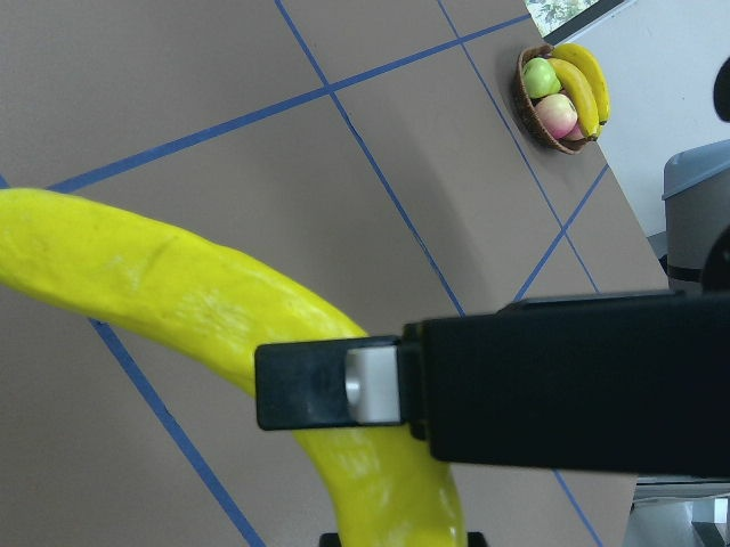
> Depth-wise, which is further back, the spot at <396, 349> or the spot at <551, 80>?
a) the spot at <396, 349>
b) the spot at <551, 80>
b
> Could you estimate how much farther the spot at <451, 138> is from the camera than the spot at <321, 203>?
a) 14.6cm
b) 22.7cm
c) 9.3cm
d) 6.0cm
b
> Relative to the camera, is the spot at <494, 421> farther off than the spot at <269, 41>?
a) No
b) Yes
a
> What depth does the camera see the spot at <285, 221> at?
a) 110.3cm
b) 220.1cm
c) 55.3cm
c
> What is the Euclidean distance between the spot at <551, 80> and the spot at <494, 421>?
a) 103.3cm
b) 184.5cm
a
